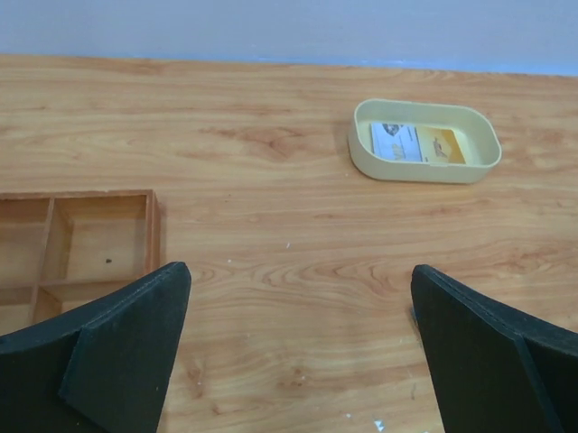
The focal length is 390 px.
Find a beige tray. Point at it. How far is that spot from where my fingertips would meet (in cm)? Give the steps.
Where the fingertips would meet: pixel (297, 269), depth ≈ 14.9 cm
Beige tray: pixel (456, 117), depth ≈ 53.1 cm
Ahead = object depth - fingertip depth = 53.1 - 14.9 = 38.2 cm
Right of the fingertips ≈ 21.5 cm
Down from the fingertips ≈ -15.9 cm
Total distance = √(ahead² + right² + down²) = √(38.2² + 21.5² + (-15.9)²) = 46.6 cm
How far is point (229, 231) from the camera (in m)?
0.42
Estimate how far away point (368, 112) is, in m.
0.51
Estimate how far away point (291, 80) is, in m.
0.55
